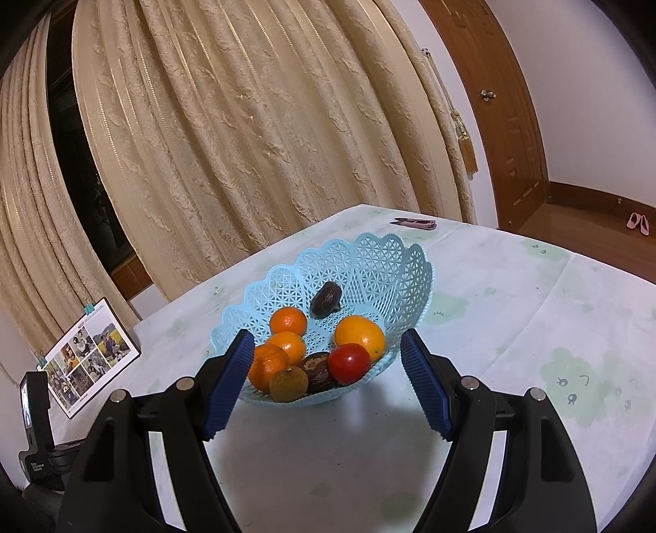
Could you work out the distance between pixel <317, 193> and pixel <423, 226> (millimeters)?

523mm

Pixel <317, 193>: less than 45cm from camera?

no

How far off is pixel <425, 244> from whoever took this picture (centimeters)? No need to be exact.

32cm

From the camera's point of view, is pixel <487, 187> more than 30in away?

yes

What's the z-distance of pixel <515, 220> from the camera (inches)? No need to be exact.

54in

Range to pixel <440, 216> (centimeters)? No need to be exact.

88cm

